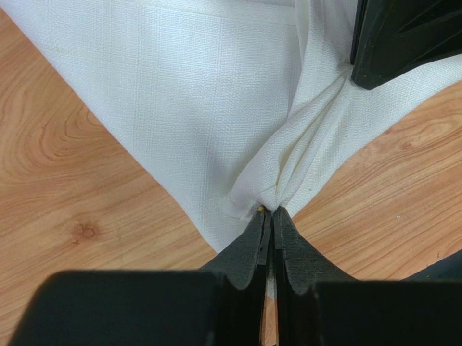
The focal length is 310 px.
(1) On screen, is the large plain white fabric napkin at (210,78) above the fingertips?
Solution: Yes.
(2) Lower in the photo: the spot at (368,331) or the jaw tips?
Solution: The spot at (368,331).
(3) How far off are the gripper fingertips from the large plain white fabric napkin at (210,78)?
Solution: Roughly 0.076 m.
